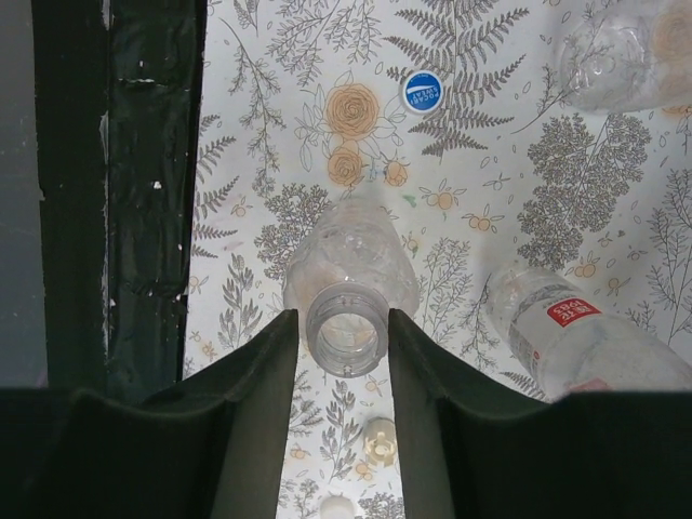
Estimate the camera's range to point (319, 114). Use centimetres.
31.8
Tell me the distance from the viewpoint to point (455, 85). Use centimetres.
31.0
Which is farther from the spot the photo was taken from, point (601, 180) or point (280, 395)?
point (601, 180)
